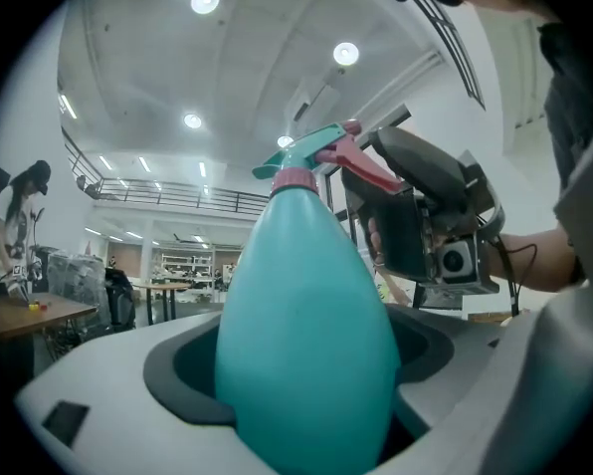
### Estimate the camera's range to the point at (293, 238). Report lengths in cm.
about 5.7 cm

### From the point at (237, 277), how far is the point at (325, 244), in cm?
about 3.7 cm

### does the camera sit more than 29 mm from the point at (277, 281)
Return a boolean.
true

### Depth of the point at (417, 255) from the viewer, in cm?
about 8.7 cm

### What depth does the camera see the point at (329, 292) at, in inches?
about 1.8 in

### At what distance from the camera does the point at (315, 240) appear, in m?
about 0.056 m

